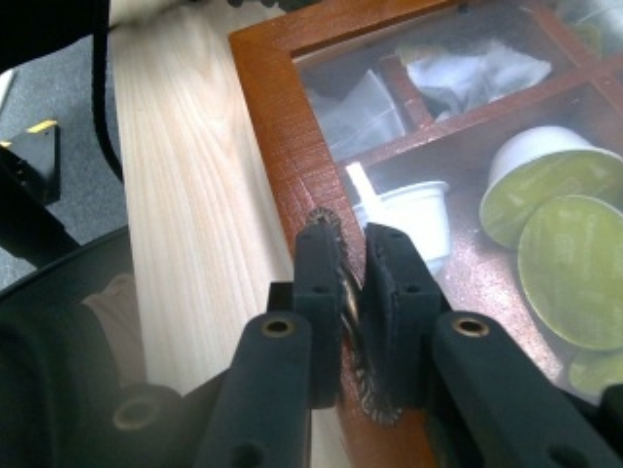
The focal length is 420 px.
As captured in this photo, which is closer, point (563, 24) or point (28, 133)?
point (563, 24)

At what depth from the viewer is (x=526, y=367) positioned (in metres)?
0.061

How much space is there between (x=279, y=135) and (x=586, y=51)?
0.420 feet

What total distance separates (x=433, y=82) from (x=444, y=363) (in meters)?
0.141

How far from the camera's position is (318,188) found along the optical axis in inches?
6.13

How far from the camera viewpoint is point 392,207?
0.533ft

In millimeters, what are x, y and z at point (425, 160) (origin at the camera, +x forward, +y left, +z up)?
(167, -45, 29)

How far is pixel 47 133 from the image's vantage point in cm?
141.3

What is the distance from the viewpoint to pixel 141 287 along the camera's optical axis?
0.235m

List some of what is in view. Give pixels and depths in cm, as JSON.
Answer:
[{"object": "small white cup", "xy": [405, 207], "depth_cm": 16.3}]

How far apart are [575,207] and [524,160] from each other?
24 mm

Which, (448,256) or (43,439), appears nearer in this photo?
(448,256)

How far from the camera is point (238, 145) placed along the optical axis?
257mm

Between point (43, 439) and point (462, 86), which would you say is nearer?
point (462, 86)

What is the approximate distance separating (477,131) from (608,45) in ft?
0.211

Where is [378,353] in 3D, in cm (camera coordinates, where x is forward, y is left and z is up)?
(8.7, -1.4, -2.5)

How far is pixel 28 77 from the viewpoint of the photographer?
161.7 cm

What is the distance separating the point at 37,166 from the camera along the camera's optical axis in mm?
1356
